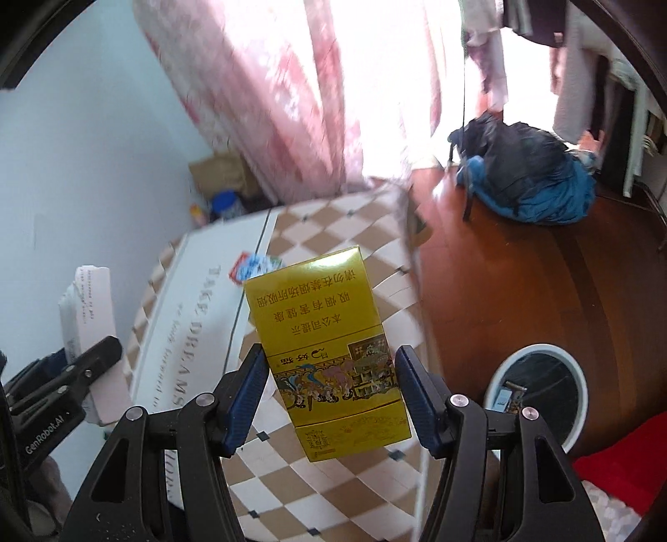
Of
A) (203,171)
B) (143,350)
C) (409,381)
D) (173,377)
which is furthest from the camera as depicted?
(203,171)

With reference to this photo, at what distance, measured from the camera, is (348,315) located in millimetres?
111

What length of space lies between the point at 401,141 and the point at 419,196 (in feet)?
0.84

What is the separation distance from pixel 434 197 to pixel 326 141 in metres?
0.50

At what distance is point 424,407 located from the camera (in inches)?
2.95

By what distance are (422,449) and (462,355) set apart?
50.8cm

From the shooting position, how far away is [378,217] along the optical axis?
412mm

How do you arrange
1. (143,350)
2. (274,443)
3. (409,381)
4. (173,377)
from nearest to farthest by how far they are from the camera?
(409,381)
(274,443)
(173,377)
(143,350)

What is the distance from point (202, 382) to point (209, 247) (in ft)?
0.93

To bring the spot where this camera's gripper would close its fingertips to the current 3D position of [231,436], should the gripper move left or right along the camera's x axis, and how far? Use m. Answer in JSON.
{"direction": "left", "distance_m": 0.031}

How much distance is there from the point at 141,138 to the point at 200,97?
0.31 meters

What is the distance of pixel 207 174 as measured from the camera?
1054mm

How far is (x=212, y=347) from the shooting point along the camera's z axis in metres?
0.37

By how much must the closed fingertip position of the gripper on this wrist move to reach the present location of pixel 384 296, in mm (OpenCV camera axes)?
(70, -22, 208)

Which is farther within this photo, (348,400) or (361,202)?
(361,202)

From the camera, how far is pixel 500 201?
0.75m

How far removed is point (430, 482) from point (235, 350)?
1.062ft

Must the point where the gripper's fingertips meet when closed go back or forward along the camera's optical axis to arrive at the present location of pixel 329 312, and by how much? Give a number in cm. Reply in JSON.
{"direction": "back", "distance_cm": 1.8}

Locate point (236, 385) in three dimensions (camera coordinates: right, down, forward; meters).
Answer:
(-0.034, 0.036, 0.083)

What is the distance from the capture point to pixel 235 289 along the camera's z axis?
16.44 inches

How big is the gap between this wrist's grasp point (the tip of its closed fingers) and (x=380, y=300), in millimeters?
218

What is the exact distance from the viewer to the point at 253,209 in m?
1.20

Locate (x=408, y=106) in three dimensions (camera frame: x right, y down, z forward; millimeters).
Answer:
(300, -693, 787)

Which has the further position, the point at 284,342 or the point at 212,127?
the point at 212,127

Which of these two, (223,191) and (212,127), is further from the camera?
(223,191)

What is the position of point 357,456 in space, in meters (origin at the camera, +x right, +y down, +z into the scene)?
(0.030, 0.195, 0.245)

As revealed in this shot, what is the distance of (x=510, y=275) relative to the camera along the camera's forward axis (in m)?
0.73
